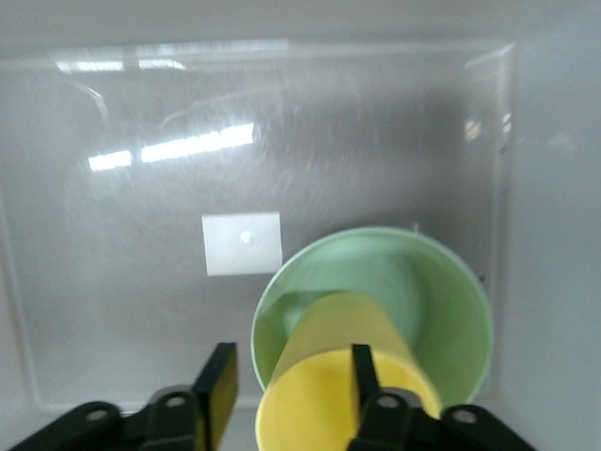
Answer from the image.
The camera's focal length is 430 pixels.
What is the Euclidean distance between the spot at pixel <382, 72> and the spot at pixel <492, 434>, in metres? The distance from the spot at pixel <382, 72> to the spot at pixel <492, 434> is 0.187 m.
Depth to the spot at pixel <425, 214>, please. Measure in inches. Measured from the camera, the spot at pixel <425, 214> is 9.6 in away.
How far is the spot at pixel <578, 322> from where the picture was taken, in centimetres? In this image, the depth of the spot at pixel <578, 322> is roughly 24.0 cm.
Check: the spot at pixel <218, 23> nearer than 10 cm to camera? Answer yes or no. No
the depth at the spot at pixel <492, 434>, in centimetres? The camera is separated from the spot at pixel <492, 434> by 9.9 cm.
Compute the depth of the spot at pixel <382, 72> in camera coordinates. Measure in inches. The estimated depth of the spot at pixel <382, 72> from the camera is 9.1 in.
